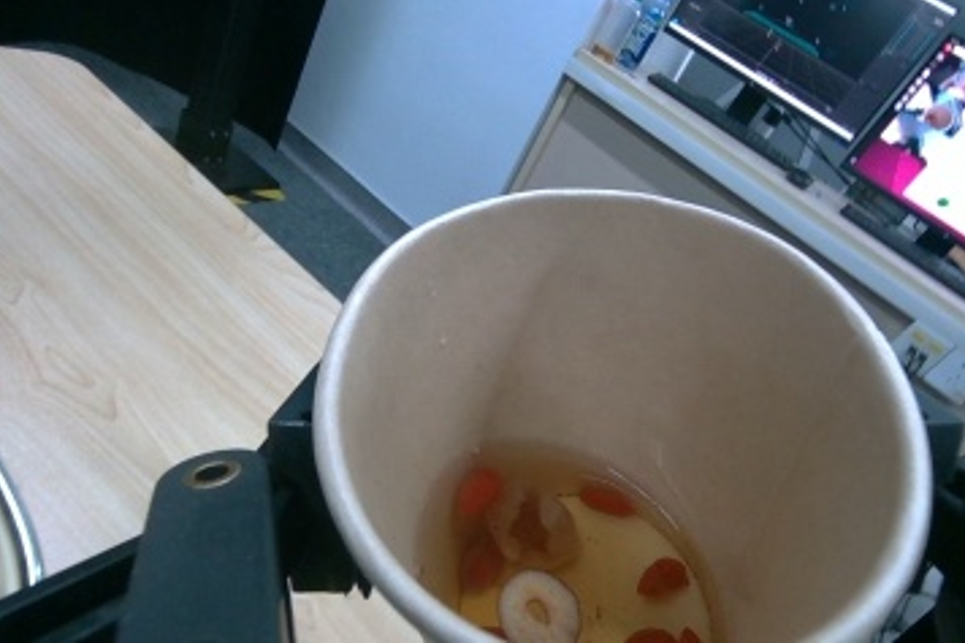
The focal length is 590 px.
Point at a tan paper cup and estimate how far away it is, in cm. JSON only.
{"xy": [597, 324], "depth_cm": 11.5}
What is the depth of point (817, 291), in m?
0.085
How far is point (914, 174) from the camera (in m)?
1.379
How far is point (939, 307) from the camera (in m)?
1.098
